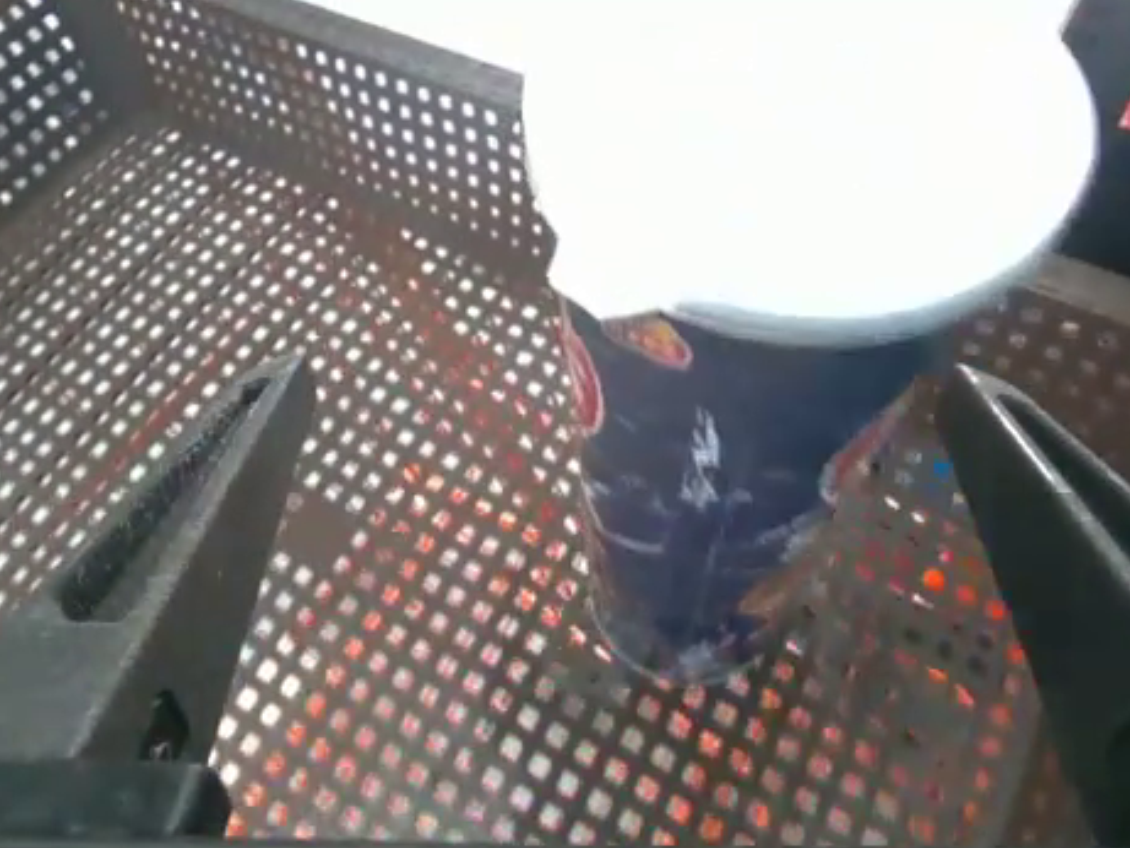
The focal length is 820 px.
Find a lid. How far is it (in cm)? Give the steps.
Pixel: (815, 145)
Opposite edges: (530, 162), (1092, 162)
Span in the image = 1092 - 530 = 562 px
Physical span: about 7.8 cm
Distance = focal length * physical span / span in the image = 820 * 7.8 / 562 = 11.4 cm
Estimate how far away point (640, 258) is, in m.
0.117
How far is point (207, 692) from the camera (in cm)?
9.3
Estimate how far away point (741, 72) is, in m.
0.122
